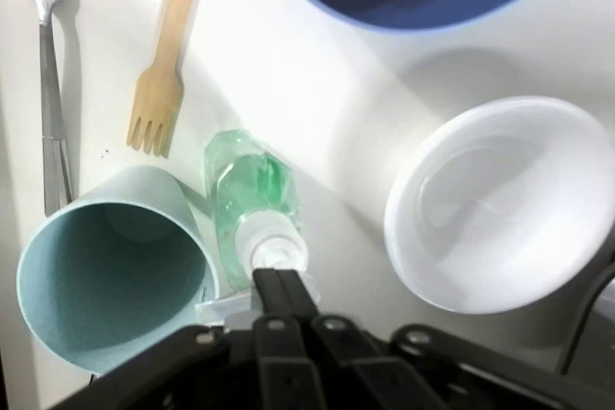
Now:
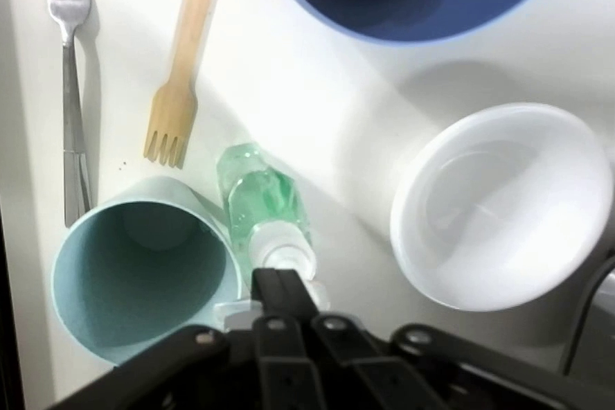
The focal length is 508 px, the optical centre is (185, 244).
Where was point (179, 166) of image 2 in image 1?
[164, 155]
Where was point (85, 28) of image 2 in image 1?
[63, 5]
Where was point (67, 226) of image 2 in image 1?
[46, 216]
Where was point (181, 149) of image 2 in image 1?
[167, 136]
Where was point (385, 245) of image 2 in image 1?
[378, 241]
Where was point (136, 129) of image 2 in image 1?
[119, 115]
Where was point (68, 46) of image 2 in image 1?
[46, 24]
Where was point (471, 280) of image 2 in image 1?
[468, 281]
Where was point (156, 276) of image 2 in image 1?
[137, 271]
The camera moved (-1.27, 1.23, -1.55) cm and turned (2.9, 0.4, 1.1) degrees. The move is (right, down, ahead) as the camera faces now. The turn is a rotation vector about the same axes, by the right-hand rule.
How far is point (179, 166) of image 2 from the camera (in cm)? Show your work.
In image 1: (164, 155)
Lens distortion: small
Corrected for the turn = (164, 155) rotated by (-2.9, -0.4, -1.1) degrees = (159, 182)
Disparity in x = 159 - 179 = -20 px
Pixels from centre = 159 - 185 = -26 px
Depth = (focal length * move right - pixels from centre * move ahead) / disparity = (508 * (-1.27) - (-26) * (-1.55)) / (-20) = (-645.16 - 40.3) / (-20) = -685.46 / (-20) = 34.3 cm
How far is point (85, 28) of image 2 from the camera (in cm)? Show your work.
In image 1: (63, 5)
Lens distortion: small
Corrected for the turn = (63, 5) rotated by (-2.9, -0.4, -1.1) degrees = (58, 38)
Disparity in x = 58 - 85 = -27 px
Pixels from centre = 58 - 185 = -127 px
Depth = (focal length * move right - pixels from centre * move ahead) / disparity = (508 * (-1.27) - (-127) * (-1.55)) / (-27) = (-645.16 - 196.85) / (-27) = -842.01 / (-27) = 31.2 cm
